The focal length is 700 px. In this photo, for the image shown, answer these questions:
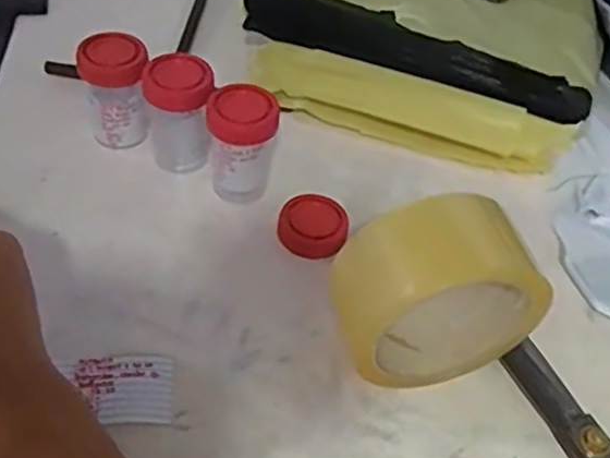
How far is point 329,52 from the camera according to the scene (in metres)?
0.511

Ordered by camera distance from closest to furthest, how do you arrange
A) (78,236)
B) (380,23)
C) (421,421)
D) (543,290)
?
(543,290) < (421,421) < (78,236) < (380,23)

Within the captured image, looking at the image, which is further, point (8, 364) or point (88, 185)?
point (88, 185)

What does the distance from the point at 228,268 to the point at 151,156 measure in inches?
4.32

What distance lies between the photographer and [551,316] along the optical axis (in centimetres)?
41.1

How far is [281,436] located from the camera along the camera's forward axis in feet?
1.142

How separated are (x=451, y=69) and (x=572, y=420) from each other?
0.247 metres

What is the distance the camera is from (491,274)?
0.309 meters

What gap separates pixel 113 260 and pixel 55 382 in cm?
14.7

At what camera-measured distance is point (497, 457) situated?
353mm

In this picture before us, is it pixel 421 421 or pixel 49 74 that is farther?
pixel 49 74

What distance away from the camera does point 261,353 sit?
15.02 inches

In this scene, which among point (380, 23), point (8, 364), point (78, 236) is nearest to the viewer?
point (8, 364)

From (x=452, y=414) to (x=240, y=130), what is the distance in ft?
0.656

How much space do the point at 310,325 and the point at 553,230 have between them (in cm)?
18.2

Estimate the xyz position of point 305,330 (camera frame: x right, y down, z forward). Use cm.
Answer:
(0.0, 5.7, 39.3)

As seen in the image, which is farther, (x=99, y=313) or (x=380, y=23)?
(x=380, y=23)

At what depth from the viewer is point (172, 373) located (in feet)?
1.205

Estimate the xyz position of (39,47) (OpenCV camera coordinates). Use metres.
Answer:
(-0.208, -0.142, 0.550)

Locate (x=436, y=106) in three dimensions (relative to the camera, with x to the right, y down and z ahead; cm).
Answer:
(9.3, -8.7, 49.4)

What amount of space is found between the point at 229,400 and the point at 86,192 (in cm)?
18.2

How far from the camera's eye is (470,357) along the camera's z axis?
372mm

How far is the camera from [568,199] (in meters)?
0.489
